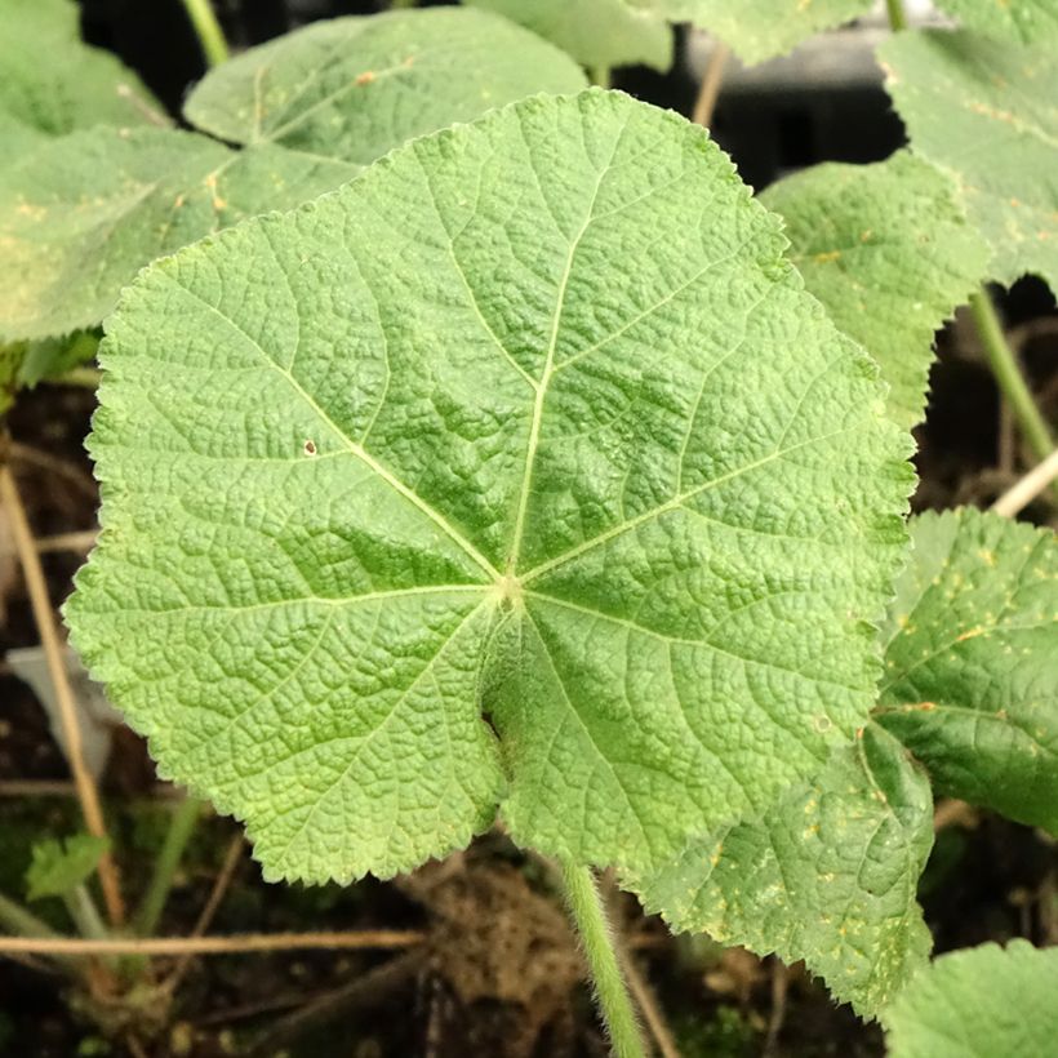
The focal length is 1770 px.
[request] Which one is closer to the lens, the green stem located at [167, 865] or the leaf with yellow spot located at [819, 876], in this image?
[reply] the leaf with yellow spot
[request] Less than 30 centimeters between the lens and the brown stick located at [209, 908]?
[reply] no
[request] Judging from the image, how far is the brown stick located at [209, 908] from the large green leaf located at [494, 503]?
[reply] 17.1 centimeters
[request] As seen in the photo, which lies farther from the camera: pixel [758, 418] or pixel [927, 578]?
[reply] pixel [927, 578]
